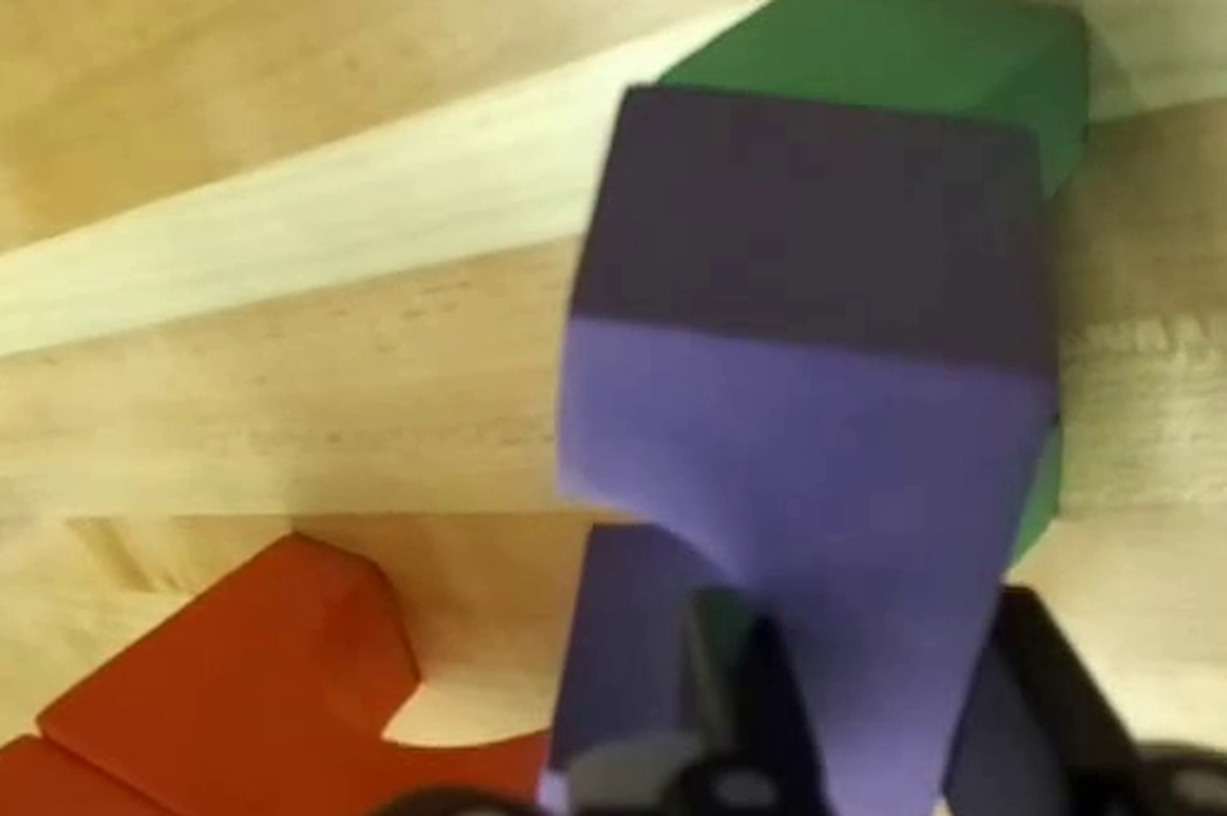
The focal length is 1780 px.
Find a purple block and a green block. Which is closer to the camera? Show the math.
Purple block: pixel (810, 416), depth ≈ 14.8 cm
Green block: pixel (943, 52), depth ≈ 19.7 cm
Compare the depths: 14.8 < 19.7
Closer: purple block
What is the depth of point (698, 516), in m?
0.157
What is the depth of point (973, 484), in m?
0.149
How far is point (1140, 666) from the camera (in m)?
0.250
